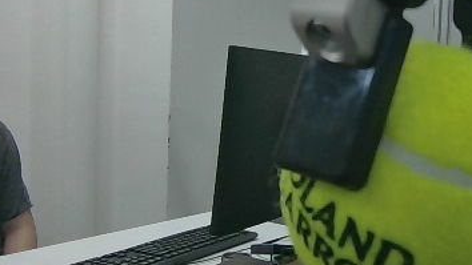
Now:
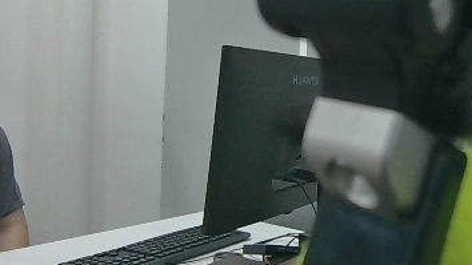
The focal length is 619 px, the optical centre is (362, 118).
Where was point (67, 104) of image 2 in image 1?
[73, 106]
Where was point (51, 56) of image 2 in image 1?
[56, 58]
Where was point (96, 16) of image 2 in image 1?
[101, 18]
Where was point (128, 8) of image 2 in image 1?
[133, 9]
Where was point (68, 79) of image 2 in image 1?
[74, 80]
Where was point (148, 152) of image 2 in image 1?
[154, 153]
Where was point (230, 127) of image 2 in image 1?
[237, 127]
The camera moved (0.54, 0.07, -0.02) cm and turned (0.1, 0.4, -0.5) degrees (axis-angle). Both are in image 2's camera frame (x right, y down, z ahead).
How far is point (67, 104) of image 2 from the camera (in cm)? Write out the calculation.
In image 1: (73, 106)
Lens distortion: small
Without the rotation = (73, 106) rotated by (-0.1, -0.4, 0.5) degrees = (68, 104)
Disparity in x = 68 - 67 = 1 px, too small to triangulate
Depth by eye: about 245.9 cm
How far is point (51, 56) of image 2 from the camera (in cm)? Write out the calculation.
In image 1: (56, 58)
Lens distortion: small
Without the rotation = (56, 58) rotated by (-0.1, -0.4, 0.5) degrees = (51, 56)
Disparity in x = 51 - 51 = 0 px, too small to triangulate
Depth by eye: about 251.8 cm
